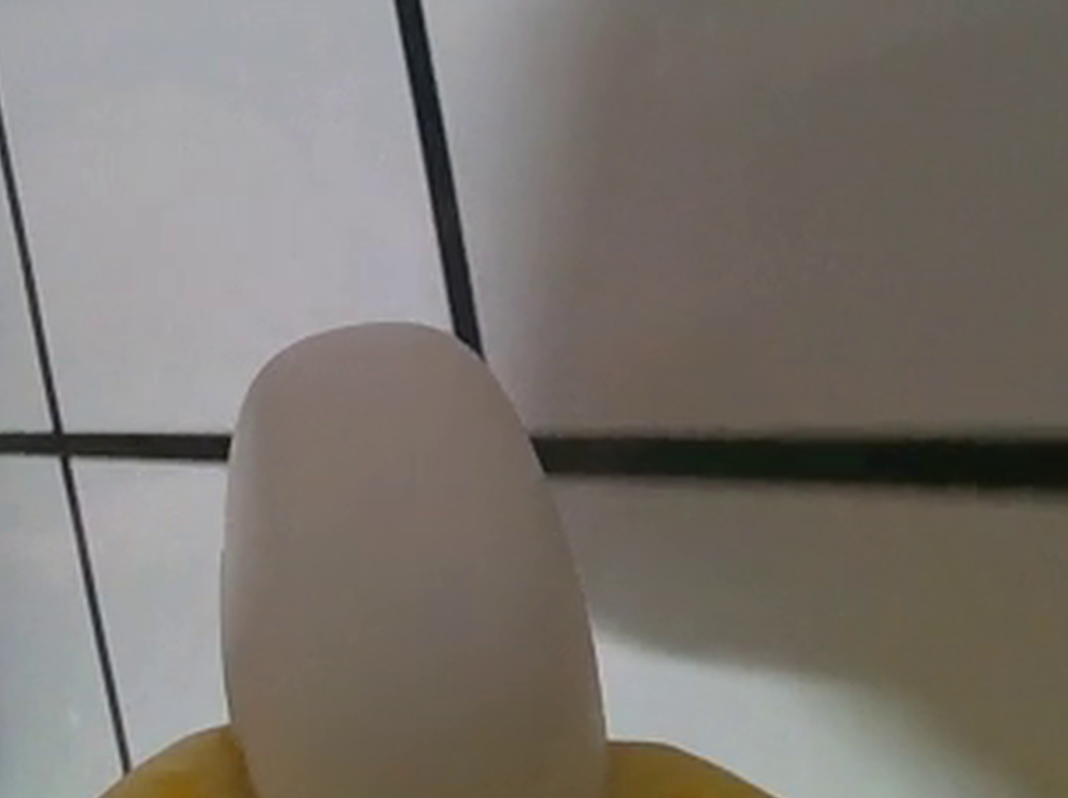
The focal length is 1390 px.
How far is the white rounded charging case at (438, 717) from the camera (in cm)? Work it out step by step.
Real span ≈ 2.1 cm
Opposite edges: (239, 746), (600, 695)
Apparent span = √((600 - 239)² + (746 - 695)²) = 365 px
Depth = focal length · real span / apparent span = 1390 · 2.1 / 365 = 8.0 cm
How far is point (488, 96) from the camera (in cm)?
11.9
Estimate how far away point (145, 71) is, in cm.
16.6
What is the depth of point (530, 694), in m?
0.078
